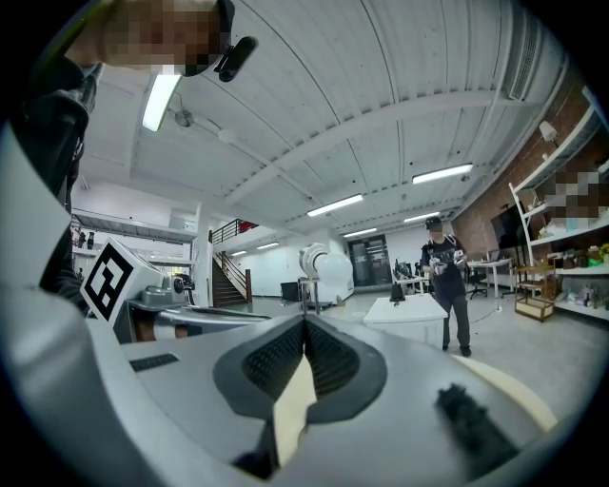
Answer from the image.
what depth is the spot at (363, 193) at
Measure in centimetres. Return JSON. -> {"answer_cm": 330.4}
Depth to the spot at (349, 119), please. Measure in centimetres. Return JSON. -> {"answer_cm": 142.2}
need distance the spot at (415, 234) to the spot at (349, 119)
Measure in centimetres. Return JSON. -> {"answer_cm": 532.5}
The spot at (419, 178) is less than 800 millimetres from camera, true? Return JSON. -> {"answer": false}
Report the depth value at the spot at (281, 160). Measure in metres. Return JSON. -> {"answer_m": 1.976}
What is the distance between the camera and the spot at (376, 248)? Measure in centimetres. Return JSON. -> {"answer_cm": 560.1}
